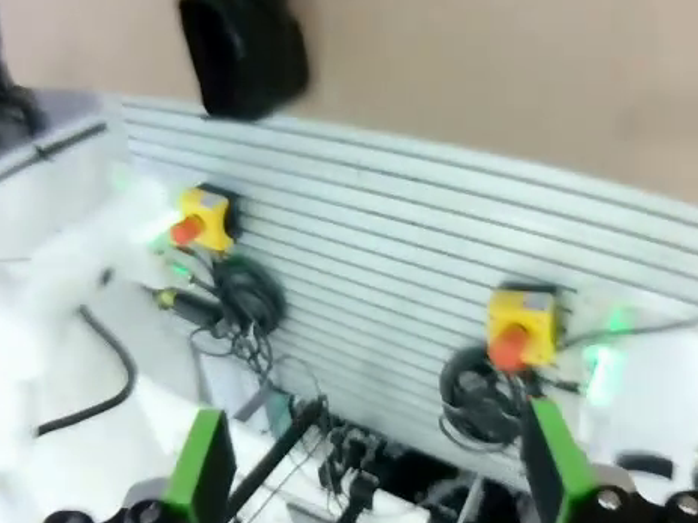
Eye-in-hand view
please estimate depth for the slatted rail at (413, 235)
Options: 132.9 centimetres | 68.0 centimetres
68.0 centimetres
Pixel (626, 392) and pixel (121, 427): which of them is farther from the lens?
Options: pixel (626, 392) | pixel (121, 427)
pixel (121, 427)
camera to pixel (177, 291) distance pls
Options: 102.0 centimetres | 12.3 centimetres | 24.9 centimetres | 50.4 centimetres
102.0 centimetres
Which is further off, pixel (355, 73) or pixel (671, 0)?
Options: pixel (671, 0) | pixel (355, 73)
pixel (355, 73)
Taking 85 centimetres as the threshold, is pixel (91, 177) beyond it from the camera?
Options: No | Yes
Yes
